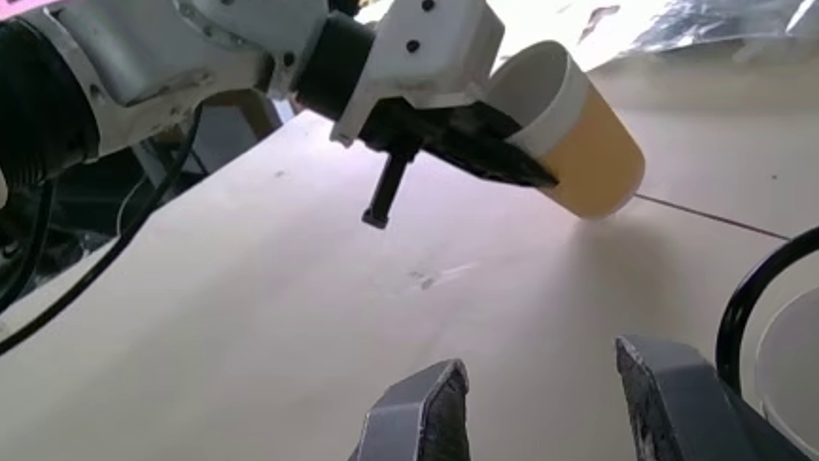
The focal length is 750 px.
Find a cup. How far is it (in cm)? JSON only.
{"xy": [572, 131], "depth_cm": 38.9}
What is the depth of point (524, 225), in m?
0.481
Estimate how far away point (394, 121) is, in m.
0.332
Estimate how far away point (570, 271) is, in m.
0.434
